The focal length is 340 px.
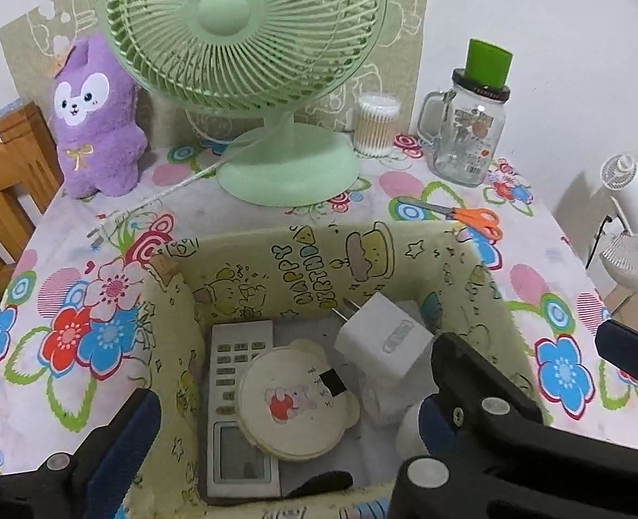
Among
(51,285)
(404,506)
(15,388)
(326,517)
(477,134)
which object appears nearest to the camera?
(404,506)

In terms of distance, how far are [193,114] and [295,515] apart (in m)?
0.46

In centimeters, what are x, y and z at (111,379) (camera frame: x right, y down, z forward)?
(-16.5, 9.3, 21.9)

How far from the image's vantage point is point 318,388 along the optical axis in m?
0.20

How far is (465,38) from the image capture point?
1.259ft

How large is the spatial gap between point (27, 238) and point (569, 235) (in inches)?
50.55

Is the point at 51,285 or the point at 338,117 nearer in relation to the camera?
the point at 51,285

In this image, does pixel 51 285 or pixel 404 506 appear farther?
pixel 51 285

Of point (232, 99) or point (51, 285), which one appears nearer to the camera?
point (232, 99)

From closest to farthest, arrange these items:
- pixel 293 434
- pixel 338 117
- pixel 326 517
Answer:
pixel 326 517
pixel 293 434
pixel 338 117

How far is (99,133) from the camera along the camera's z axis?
32.0 cm

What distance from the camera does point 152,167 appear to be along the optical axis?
16.34 inches

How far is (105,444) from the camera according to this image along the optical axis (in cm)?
6.6

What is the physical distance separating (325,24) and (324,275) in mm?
173

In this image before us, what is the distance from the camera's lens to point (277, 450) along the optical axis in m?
0.16

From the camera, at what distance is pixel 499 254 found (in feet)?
1.08

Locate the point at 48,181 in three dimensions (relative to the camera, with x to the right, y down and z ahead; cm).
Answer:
(-41.9, -14.0, 39.6)

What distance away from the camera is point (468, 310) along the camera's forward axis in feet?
0.63

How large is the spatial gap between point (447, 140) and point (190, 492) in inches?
16.76

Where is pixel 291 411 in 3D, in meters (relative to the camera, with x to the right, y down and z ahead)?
(-0.015, 0.089, 0.183)

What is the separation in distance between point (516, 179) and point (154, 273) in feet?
1.61

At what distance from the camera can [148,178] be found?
0.40m

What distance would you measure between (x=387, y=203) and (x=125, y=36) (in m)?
0.31
